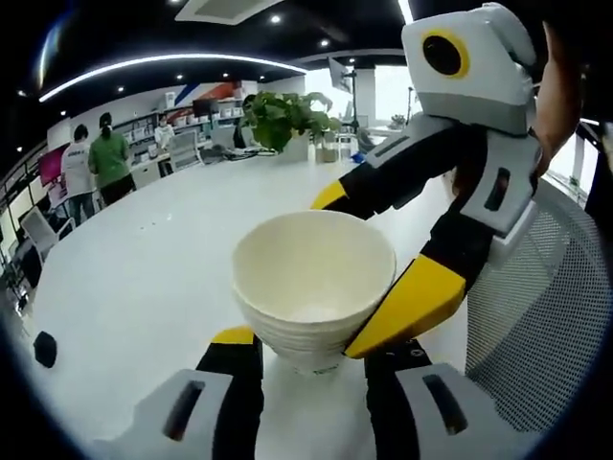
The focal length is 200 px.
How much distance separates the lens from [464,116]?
0.076 meters

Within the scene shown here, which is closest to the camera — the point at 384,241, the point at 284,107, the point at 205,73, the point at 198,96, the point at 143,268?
the point at 384,241

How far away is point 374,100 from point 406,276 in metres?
5.685

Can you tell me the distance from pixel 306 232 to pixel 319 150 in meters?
0.716

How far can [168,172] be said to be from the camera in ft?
7.497

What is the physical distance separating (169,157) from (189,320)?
2979 mm

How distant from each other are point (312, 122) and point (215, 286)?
648mm

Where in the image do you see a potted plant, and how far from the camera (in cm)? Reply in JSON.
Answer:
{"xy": [287, 115], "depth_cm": 61.3}

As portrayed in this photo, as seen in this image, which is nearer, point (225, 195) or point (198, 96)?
point (225, 195)

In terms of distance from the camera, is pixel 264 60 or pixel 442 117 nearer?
pixel 442 117

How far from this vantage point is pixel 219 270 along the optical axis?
0.252 metres

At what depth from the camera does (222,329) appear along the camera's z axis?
0.174 meters

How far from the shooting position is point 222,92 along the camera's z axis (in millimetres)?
4716

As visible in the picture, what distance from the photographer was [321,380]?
132mm

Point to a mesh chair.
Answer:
(546,316)

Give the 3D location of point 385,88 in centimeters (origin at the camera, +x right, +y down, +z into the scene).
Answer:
(195.1, -368.8, 411.4)

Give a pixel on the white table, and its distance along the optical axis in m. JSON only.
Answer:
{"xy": [144, 259], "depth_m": 0.268}

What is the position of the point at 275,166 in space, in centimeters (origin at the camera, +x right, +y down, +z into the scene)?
(-13.3, -23.6, 72.5)

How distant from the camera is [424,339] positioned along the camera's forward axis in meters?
0.152

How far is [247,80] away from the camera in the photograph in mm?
5178
